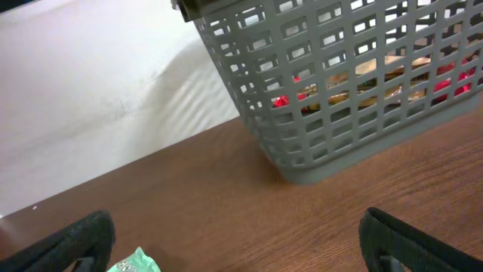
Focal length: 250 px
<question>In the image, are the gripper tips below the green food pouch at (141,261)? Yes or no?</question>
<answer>no</answer>
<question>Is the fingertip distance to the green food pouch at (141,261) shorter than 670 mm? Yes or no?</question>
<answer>yes</answer>
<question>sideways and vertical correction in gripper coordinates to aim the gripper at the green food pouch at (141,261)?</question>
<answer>left 124 mm and down 199 mm</answer>
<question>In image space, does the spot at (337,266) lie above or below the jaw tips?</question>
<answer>below</answer>
